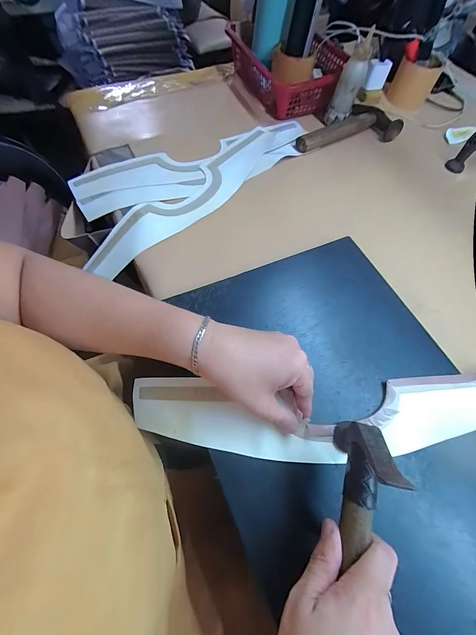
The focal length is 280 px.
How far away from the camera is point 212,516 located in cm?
33.6

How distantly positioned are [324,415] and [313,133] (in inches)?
18.85

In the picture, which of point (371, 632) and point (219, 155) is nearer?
point (371, 632)

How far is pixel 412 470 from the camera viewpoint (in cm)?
27.6

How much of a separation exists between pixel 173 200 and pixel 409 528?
1.650 ft

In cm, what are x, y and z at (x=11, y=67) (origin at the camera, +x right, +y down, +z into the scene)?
(-81.4, -89.7, 99.6)

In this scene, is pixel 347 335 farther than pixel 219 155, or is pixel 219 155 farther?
pixel 219 155

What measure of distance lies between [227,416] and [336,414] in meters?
0.12

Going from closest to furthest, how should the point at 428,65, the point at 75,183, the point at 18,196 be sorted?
1. the point at 75,183
2. the point at 428,65
3. the point at 18,196

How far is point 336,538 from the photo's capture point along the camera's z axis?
20.8 centimetres

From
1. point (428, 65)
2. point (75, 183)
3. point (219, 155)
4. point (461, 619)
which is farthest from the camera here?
point (428, 65)

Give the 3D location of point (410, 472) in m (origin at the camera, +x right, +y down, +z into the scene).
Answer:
(0.172, 0.155, 0.275)

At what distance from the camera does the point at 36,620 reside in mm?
114

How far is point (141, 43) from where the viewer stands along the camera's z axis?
2.862 ft

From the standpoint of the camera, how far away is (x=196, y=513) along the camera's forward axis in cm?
33.7

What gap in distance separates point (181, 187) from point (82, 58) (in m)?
0.92

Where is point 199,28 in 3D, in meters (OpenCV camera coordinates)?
(-0.168, -1.241, 1.199)

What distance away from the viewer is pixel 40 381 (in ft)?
0.55

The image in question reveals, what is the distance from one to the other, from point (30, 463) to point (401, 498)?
0.31 meters

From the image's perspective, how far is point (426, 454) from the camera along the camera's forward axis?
28.3 centimetres

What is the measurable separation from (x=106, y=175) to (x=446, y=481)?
1.990 feet

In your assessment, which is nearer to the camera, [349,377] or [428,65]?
[349,377]

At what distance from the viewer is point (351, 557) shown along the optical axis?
199 millimetres
